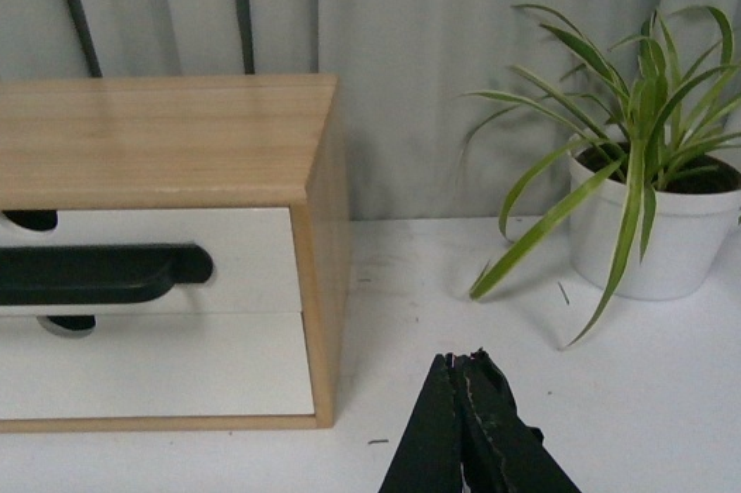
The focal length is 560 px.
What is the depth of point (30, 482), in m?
0.394
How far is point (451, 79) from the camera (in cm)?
60.2
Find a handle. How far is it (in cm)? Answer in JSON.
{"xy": [79, 275], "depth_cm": 32.7}
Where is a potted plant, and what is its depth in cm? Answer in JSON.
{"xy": [652, 155], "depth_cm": 51.0}
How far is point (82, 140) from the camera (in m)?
0.402
